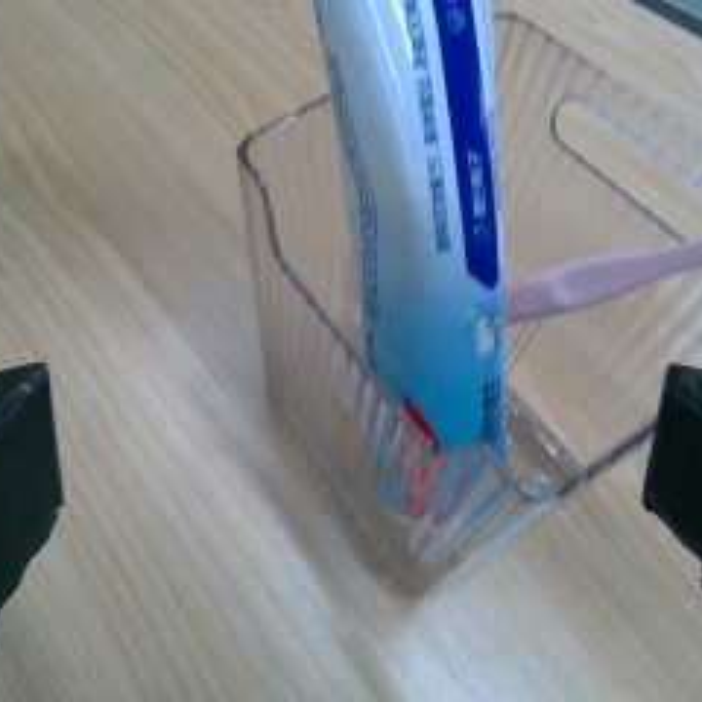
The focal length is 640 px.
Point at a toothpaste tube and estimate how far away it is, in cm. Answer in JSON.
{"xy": [410, 51], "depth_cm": 14.0}
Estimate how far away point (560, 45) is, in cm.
16.8
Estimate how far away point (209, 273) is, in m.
0.27
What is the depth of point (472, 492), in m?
0.14
